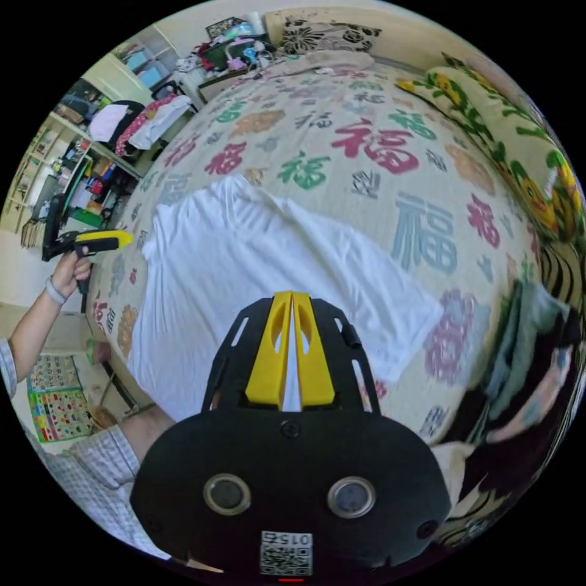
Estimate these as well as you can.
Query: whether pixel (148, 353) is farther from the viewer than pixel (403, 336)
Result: yes
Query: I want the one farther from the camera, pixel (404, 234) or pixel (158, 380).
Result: pixel (158, 380)
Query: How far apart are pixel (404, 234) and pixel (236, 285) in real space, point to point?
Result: 28.5 cm
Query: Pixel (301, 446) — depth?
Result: 4.0 cm
